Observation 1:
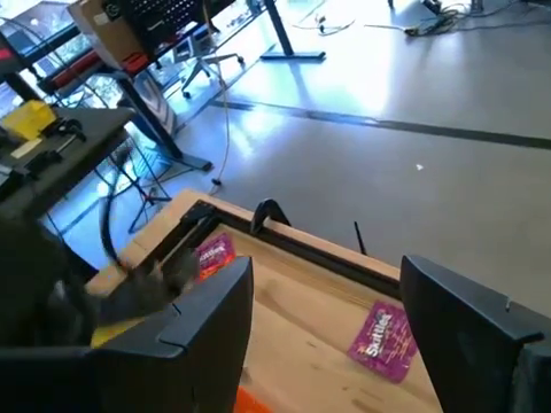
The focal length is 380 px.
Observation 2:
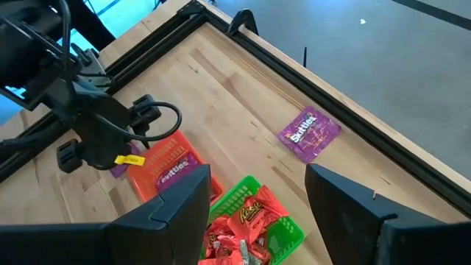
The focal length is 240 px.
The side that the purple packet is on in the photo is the right.
